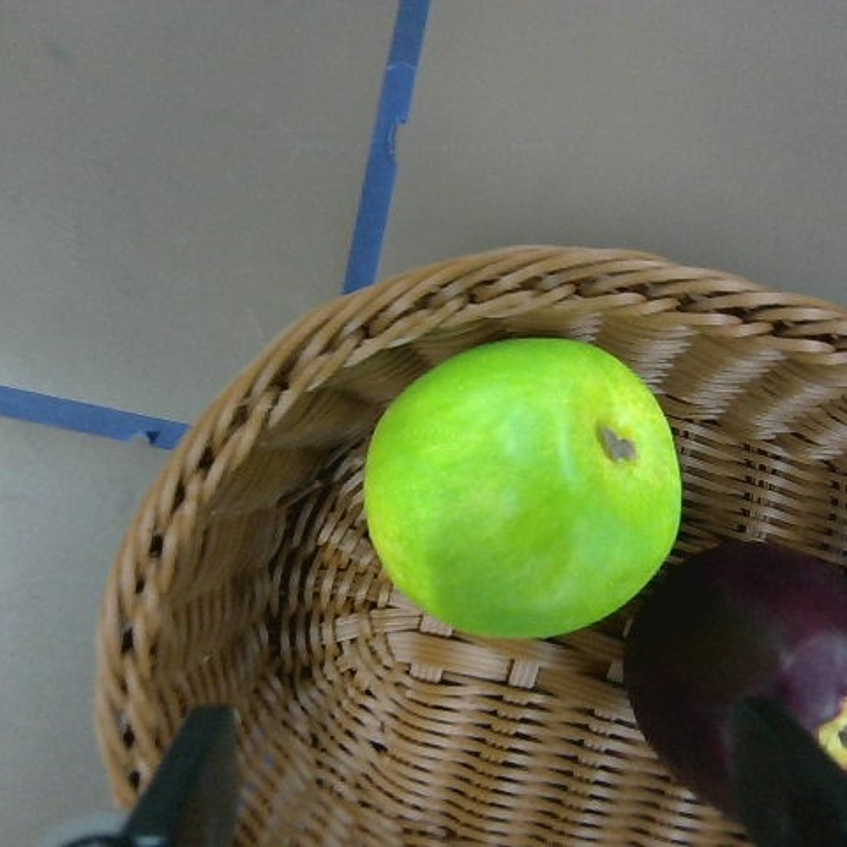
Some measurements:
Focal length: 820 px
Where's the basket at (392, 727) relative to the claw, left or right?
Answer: left
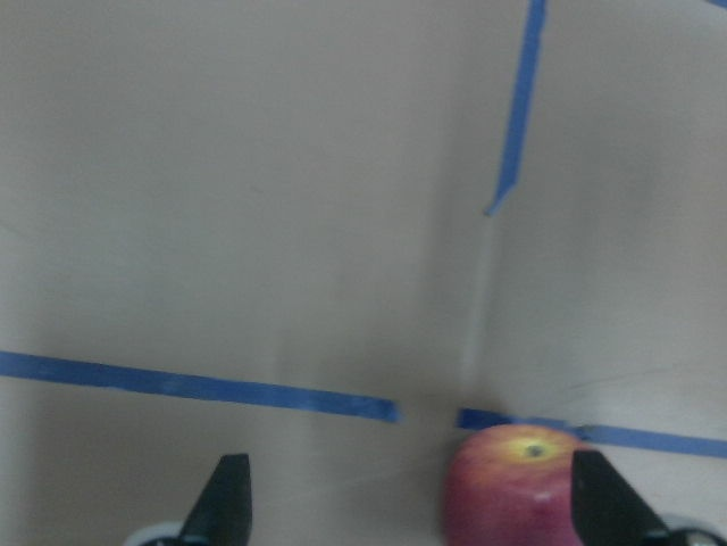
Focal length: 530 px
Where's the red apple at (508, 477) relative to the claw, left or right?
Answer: right
